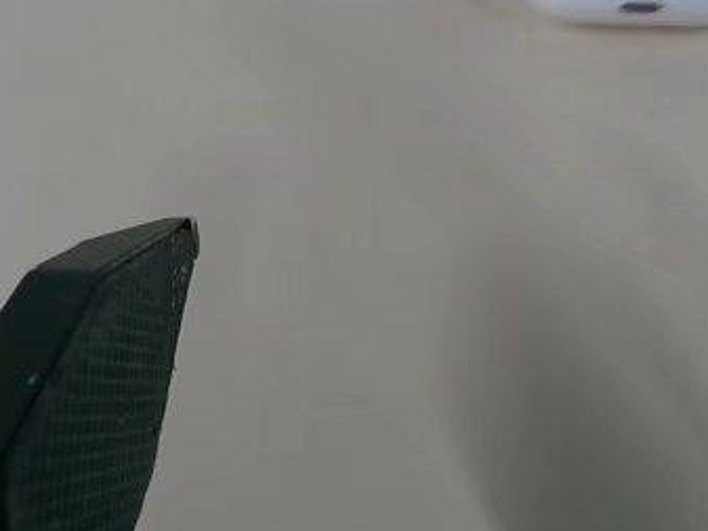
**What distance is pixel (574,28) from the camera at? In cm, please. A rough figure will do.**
Around 16 cm.

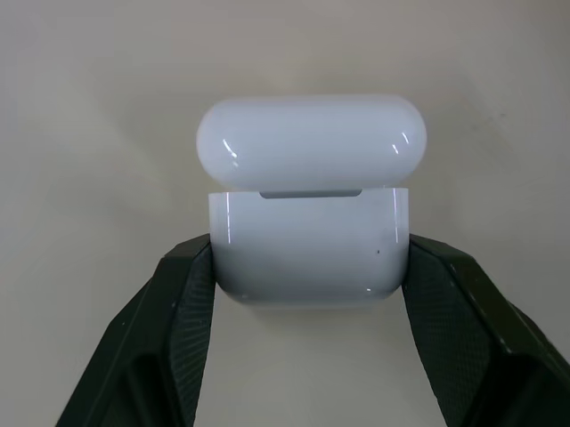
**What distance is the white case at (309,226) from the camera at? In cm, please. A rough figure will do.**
Around 8 cm.

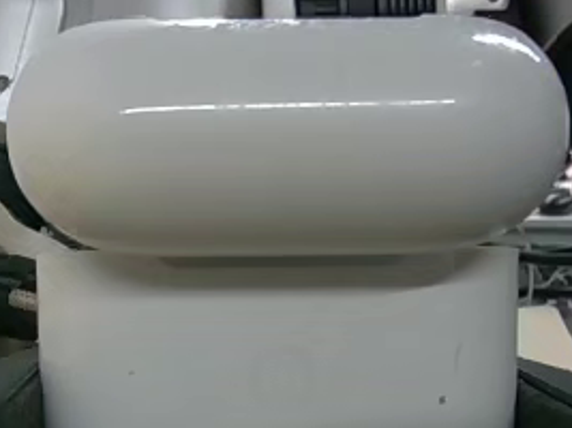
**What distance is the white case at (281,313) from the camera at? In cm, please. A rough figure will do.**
Around 8 cm.

